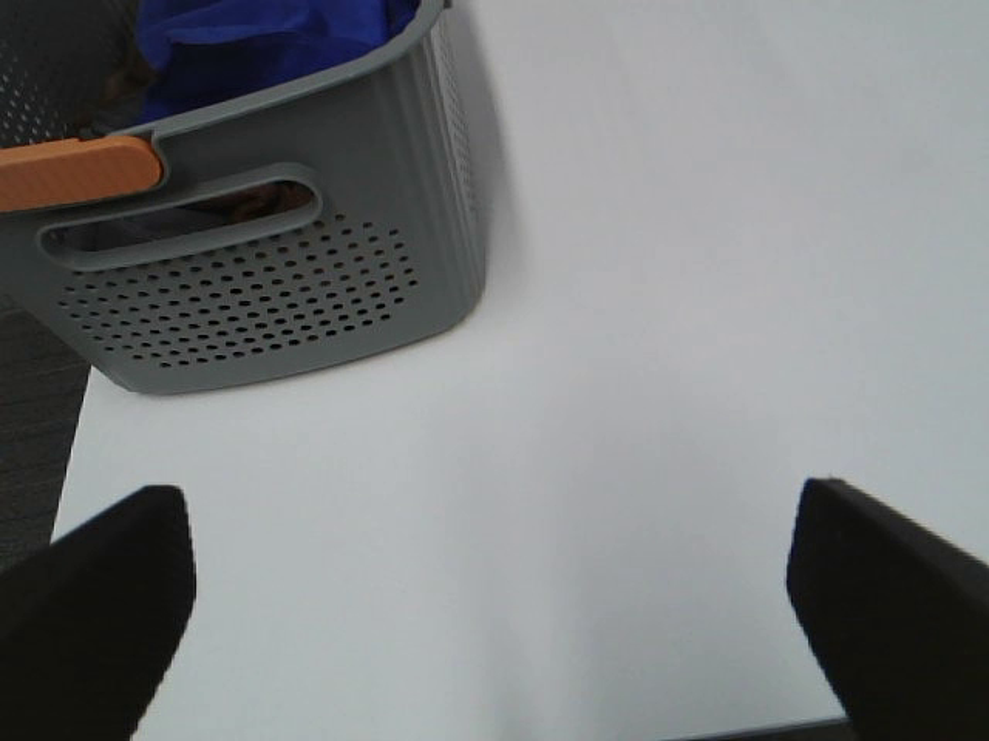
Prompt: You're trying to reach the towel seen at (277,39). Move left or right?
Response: Left

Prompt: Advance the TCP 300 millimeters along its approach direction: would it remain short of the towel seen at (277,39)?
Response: Yep

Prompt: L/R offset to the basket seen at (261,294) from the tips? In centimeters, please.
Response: Left 10.9 centimeters

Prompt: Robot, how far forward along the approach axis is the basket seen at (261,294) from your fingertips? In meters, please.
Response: Approx. 0.257 meters

